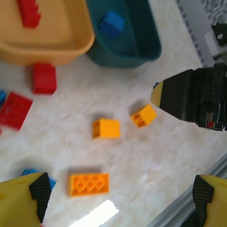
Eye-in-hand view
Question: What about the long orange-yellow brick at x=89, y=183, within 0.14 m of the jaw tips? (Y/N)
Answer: N

